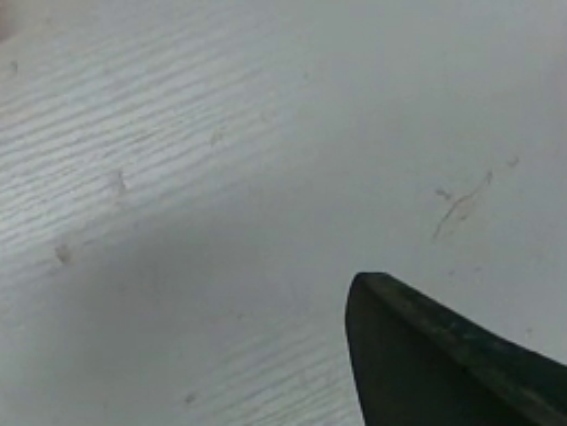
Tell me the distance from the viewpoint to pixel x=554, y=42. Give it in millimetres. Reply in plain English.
The distance between the lens and pixel x=554, y=42 is 300 millimetres.
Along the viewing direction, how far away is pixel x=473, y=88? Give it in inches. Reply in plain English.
The camera is separated from pixel x=473, y=88 by 11.6 inches.
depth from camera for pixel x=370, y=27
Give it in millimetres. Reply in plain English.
Pixel x=370, y=27 sits 290 millimetres from the camera.
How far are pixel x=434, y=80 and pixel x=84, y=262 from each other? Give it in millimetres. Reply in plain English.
A straight line from pixel x=434, y=80 to pixel x=84, y=262 would be 129 millimetres long.
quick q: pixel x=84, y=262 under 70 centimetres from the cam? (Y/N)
Y
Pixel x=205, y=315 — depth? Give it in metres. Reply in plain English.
Measured from the camera, pixel x=205, y=315 is 0.282 metres away.
